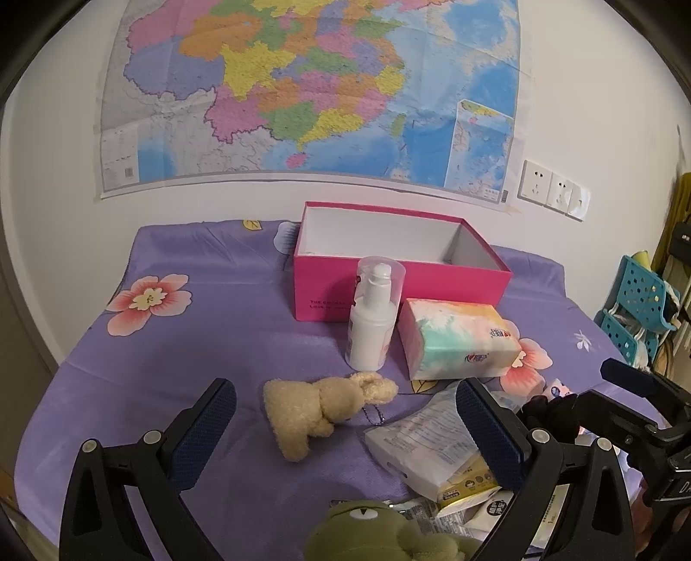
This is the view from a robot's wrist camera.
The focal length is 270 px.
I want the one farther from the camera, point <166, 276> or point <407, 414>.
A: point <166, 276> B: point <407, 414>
A
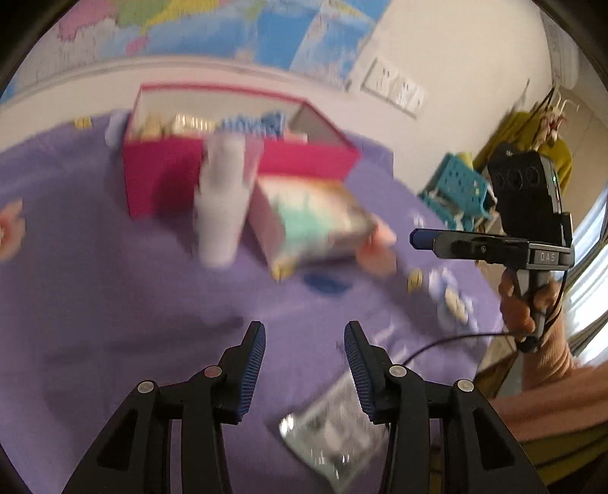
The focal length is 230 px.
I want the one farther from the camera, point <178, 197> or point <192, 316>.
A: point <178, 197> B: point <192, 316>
A
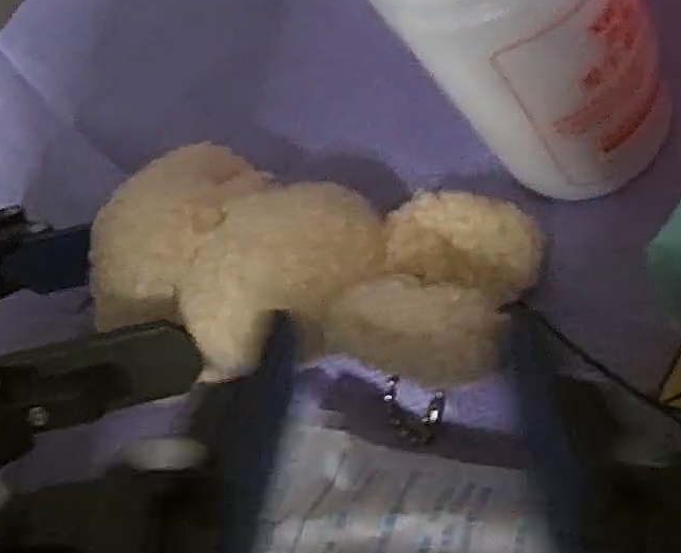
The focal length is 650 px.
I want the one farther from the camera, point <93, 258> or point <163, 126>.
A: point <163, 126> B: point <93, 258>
A
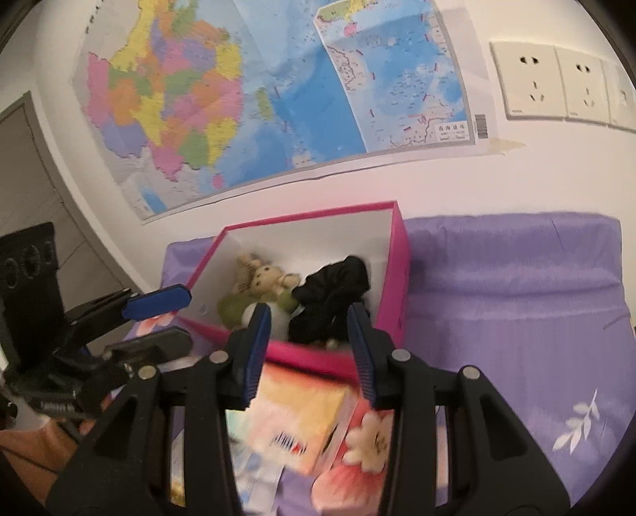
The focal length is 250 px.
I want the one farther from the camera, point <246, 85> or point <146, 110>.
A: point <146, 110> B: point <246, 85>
A
